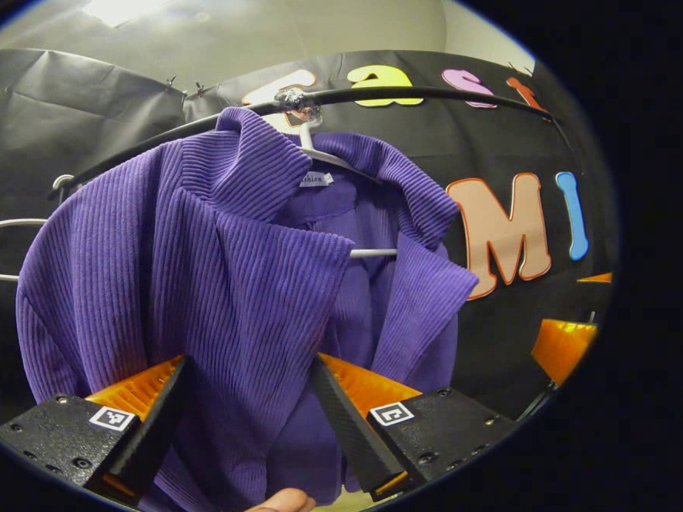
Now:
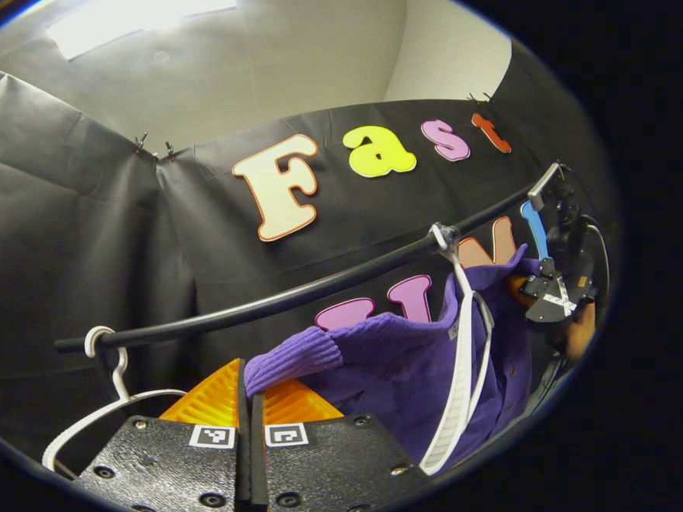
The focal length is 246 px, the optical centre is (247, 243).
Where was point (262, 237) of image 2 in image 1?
hidden
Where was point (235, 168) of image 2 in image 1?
[244, 98]
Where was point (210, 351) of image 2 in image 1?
hidden
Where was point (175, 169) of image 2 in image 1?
[201, 102]
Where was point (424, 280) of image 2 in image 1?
hidden
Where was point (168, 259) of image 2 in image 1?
hidden
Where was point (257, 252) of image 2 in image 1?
hidden
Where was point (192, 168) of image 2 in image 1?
[213, 100]
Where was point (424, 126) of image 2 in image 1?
[446, 73]
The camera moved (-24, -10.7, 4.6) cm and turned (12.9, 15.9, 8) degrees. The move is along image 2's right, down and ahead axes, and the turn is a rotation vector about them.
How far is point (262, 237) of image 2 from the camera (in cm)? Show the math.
In image 1: hidden, so can't triangulate
Depth ≈ 63.5 cm
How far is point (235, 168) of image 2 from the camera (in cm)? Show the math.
In image 1: (244, 98)
Lens distortion: too large to triangulate
Depth ≈ 72.9 cm
